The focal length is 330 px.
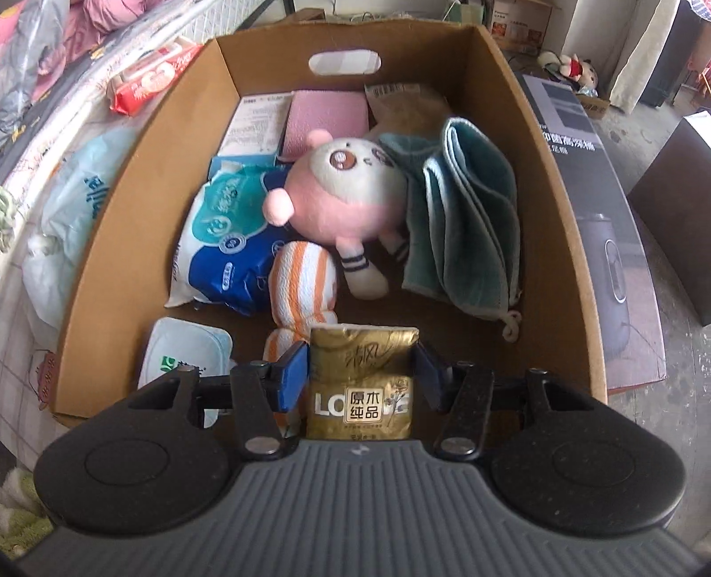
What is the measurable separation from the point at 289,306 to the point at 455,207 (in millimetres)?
121

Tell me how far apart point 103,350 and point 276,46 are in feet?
1.06

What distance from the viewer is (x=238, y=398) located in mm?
72

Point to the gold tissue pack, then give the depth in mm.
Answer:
(362, 382), 124 mm

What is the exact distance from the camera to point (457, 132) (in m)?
0.20

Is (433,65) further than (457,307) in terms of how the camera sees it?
Yes

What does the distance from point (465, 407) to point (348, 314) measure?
16.4cm

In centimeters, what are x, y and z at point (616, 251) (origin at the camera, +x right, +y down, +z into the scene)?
(31.7, -2.2, 32.3)

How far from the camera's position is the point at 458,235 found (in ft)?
0.67

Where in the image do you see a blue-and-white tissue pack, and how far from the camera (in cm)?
(227, 249), 23.1 cm

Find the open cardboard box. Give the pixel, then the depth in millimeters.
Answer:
[542, 149], 168 millimeters

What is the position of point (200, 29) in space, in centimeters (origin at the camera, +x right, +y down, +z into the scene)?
(-49.8, -74.5, 73.3)

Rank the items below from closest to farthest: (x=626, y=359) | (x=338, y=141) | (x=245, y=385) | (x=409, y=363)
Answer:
1. (x=245, y=385)
2. (x=409, y=363)
3. (x=338, y=141)
4. (x=626, y=359)

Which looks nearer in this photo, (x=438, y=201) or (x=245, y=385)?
(x=245, y=385)

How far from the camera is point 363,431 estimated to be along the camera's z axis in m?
0.12

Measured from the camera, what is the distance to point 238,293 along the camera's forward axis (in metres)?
0.22

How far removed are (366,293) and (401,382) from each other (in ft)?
0.34

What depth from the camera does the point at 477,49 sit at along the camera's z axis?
25.0 cm

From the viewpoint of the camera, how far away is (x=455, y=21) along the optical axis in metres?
1.20

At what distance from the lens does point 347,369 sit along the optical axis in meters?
0.12

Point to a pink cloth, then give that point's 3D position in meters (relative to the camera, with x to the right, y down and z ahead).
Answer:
[327, 116], at (-0.034, -0.153, 0.304)

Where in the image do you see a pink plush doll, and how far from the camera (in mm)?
[342, 191], 206 mm

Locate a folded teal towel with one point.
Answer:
[467,213]
